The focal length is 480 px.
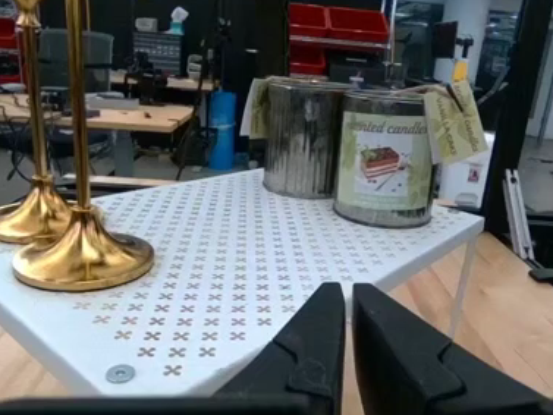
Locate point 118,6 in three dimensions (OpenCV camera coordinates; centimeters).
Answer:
(-152.6, -194.5, 476.3)

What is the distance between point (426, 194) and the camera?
1.103ft

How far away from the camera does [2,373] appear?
37.0 cm

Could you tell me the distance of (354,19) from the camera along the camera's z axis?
14.969ft

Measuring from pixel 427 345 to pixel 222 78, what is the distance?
4875 millimetres

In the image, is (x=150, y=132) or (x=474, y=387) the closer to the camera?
(x=474, y=387)

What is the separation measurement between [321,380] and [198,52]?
5099mm

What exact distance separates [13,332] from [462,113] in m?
0.28

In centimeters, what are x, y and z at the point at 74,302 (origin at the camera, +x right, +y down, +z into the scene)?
(-8.8, 4.2, 21.0)

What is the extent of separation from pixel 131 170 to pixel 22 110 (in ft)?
3.04

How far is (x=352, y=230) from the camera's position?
0.33 meters

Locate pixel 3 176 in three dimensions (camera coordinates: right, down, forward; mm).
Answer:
(-2124, -237, 3838)

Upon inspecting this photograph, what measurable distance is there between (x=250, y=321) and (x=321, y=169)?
8.11 inches

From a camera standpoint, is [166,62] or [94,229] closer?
[94,229]

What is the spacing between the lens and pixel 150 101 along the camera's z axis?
293.1 centimetres

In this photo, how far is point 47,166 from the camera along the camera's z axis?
29.1 cm

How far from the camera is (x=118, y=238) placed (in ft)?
0.82

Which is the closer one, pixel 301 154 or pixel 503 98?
pixel 301 154

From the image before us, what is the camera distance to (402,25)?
448.8cm

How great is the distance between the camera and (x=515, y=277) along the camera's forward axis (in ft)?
1.98

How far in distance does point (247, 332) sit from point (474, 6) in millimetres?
4817

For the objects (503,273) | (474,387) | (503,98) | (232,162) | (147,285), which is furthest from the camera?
(232,162)

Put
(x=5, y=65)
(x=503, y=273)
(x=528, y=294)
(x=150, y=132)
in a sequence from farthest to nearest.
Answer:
1. (x=5, y=65)
2. (x=150, y=132)
3. (x=503, y=273)
4. (x=528, y=294)
